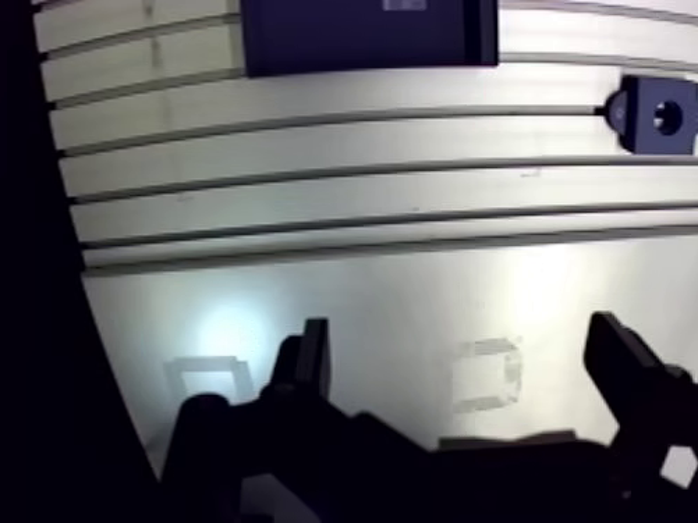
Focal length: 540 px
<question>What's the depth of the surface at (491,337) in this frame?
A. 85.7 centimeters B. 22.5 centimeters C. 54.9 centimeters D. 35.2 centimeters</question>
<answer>C.</answer>
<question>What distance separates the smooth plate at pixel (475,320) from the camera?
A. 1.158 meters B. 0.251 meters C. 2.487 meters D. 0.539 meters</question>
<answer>D.</answer>
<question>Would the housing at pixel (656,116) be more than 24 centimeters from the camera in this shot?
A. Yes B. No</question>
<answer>A.</answer>
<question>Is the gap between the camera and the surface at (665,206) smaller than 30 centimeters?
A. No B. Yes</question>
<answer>A.</answer>
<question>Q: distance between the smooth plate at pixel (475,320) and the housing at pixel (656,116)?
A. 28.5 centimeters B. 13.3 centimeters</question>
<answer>A.</answer>
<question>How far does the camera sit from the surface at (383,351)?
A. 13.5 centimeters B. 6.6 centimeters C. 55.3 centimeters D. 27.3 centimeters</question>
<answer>C.</answer>
